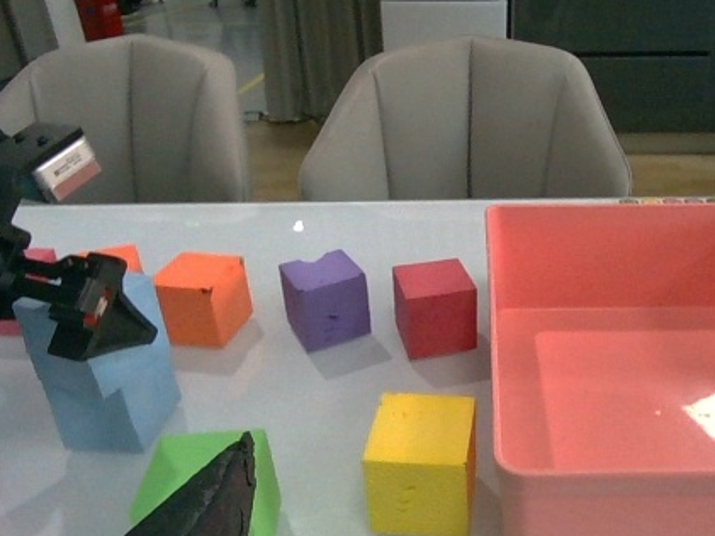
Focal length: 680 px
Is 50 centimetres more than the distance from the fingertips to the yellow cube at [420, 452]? yes
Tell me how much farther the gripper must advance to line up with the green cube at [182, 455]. 20.9 centimetres ahead.
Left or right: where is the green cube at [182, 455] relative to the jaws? Should be left.
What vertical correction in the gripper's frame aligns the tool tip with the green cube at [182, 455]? It's 19.8 centimetres down.
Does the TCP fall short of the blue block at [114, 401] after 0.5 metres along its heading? no
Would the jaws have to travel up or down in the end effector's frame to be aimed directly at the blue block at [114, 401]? It's down.
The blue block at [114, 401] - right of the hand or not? no
